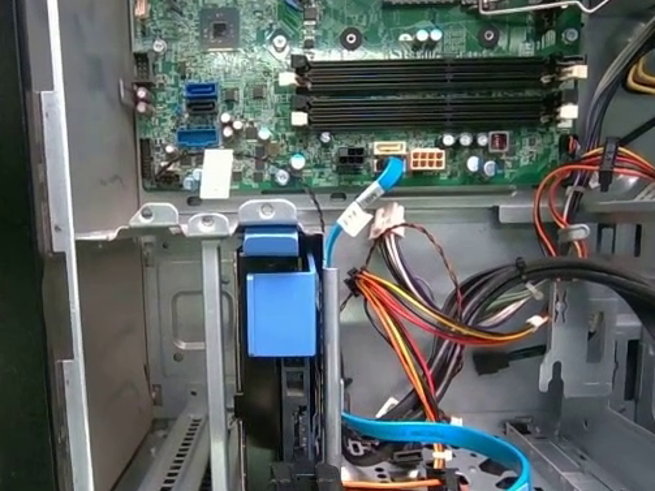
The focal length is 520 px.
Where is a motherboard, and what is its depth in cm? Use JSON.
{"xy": [319, 72], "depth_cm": 28.0}
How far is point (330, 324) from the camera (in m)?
0.17
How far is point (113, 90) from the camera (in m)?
0.26
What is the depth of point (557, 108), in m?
0.27
